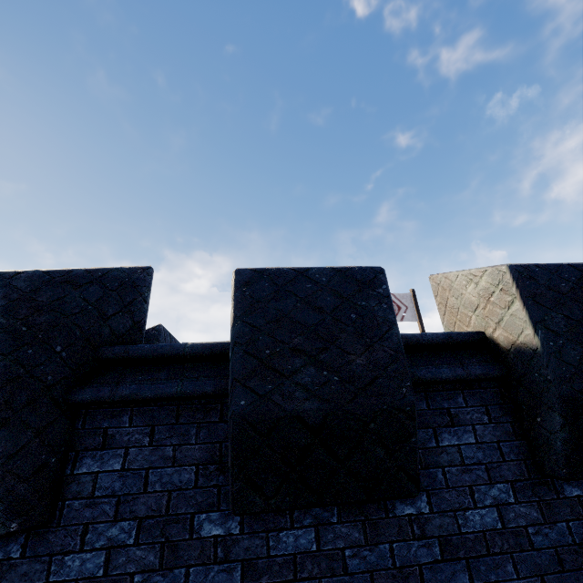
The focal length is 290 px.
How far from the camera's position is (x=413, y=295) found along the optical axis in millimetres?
13875

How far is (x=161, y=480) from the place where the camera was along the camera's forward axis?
224 centimetres

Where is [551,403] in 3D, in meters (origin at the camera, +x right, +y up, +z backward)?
(2.10, -0.90, -2.36)

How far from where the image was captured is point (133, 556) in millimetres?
2049

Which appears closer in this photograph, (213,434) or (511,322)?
(213,434)

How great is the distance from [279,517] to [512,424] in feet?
7.23

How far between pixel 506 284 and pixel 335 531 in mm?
2600

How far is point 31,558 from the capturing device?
2.00m

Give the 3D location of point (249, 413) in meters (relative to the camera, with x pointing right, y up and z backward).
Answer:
(-0.29, -0.84, -2.02)

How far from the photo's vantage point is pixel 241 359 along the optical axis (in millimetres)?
2168

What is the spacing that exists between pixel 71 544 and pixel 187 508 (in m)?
0.79

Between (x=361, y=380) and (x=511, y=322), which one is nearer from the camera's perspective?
(x=361, y=380)

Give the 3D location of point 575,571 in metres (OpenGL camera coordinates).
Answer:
(2.18, -2.15, -2.23)

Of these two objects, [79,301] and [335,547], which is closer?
[335,547]

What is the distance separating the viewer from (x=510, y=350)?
2734 millimetres

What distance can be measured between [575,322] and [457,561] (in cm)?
219

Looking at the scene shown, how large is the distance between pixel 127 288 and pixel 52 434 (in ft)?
4.56

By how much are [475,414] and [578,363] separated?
906mm

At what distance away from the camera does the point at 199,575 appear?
2.04 m

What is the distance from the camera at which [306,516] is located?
7.32ft

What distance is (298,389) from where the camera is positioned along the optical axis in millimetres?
2111
